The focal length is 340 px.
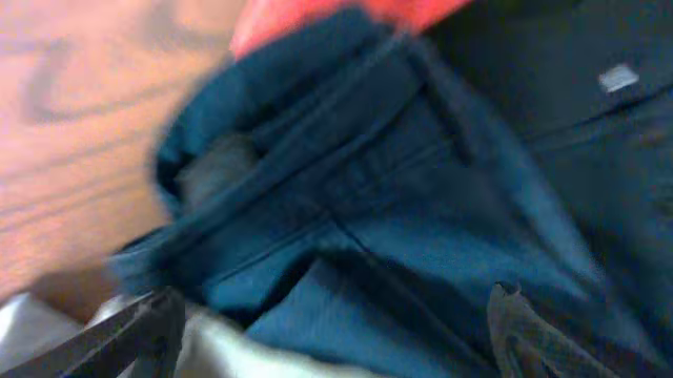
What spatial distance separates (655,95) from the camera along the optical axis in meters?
0.148

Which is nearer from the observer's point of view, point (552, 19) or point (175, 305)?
point (175, 305)

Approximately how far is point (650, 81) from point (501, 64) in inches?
2.41

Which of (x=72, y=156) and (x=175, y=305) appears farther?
(x=72, y=156)

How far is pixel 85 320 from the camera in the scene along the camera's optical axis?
209 millimetres

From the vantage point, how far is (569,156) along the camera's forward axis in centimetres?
16.0

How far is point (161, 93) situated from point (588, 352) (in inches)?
8.57

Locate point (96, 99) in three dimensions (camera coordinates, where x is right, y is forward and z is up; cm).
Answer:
(-14.3, 20.4, 5.3)

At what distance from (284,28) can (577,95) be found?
0.145 m

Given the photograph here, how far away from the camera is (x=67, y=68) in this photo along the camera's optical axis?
20.6 cm

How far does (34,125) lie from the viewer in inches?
8.27

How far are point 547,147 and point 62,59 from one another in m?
0.277

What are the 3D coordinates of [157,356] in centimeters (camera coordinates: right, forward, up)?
(-4.3, 8.3, -4.1)

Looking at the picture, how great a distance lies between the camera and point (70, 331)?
20.9 cm

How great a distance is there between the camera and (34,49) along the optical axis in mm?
208

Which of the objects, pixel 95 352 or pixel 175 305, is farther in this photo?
pixel 175 305

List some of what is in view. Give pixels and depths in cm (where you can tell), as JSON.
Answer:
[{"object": "navy garment", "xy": [421, 211]}, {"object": "black garment", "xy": [568, 74], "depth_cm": 15.6}]

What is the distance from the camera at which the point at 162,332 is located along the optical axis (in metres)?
0.083
